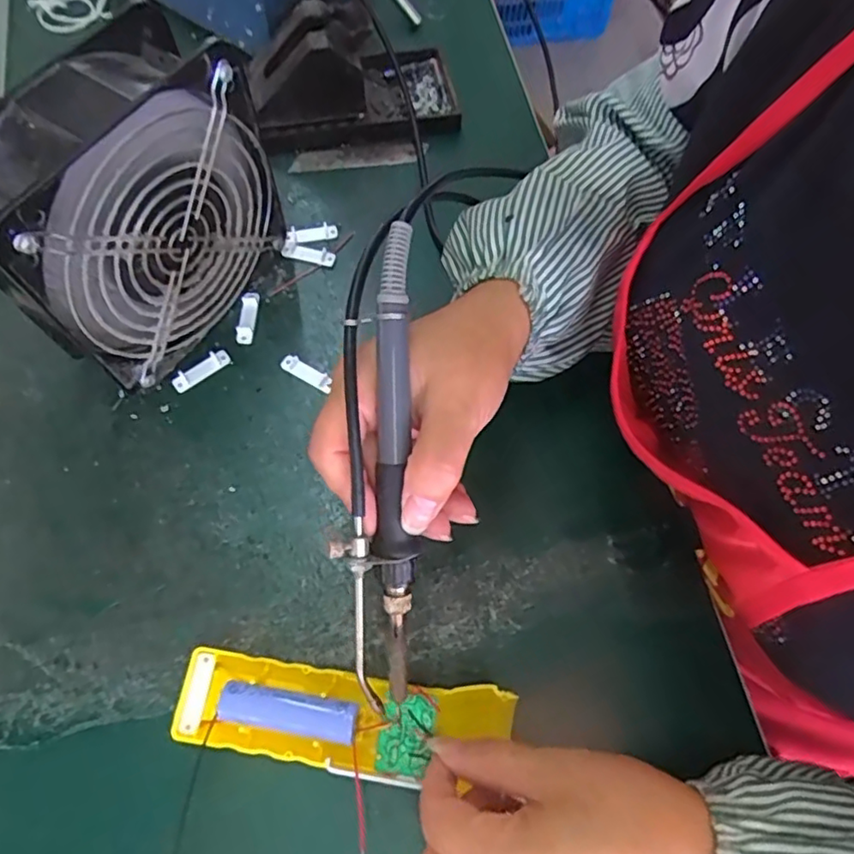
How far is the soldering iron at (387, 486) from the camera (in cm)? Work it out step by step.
Edges: (381, 227), (381, 713)
Physical span across the view ≈ 20.2 cm
Span in pixels = 713 - 227 = 486 px
Focal length ≈ 600 px
Distance from the camera = focal length · physical span / span in pixels = 600 · 20.2 / 486 = 24.9 cm
